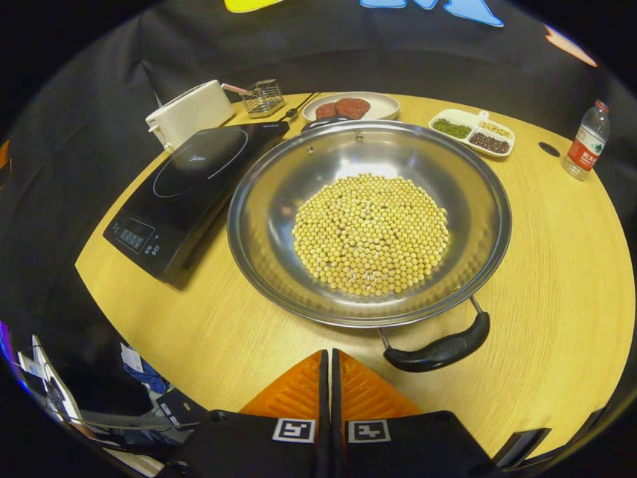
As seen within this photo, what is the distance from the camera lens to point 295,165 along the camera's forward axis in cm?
27.5

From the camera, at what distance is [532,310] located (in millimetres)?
163

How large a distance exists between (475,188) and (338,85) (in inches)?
22.65

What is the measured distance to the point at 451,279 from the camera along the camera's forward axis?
177 mm

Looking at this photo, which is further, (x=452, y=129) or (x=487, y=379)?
(x=452, y=129)

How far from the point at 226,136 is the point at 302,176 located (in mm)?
237

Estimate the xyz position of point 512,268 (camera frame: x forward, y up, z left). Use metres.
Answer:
(0.197, -0.033, -0.212)

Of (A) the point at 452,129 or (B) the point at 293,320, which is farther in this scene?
(A) the point at 452,129

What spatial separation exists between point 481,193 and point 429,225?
69 mm

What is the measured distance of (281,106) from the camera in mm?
561

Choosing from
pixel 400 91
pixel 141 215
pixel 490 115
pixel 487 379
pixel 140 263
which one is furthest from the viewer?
pixel 400 91

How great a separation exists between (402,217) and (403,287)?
89 mm

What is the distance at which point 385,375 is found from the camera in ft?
0.556

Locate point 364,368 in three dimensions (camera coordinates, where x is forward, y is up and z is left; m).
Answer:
(0.106, -0.076, -0.023)

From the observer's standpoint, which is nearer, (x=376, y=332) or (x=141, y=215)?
(x=376, y=332)

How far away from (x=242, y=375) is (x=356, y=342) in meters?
0.121

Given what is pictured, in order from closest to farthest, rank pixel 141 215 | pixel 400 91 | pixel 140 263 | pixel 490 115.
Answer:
pixel 140 263 < pixel 141 215 < pixel 490 115 < pixel 400 91

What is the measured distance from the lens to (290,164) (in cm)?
27.2

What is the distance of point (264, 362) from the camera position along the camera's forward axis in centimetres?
19.8

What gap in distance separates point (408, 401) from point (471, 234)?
182 millimetres

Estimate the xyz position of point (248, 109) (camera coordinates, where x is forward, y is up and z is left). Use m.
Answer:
(0.529, 0.389, 0.189)

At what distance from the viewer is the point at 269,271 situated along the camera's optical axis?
20.1cm

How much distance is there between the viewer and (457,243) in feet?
0.670
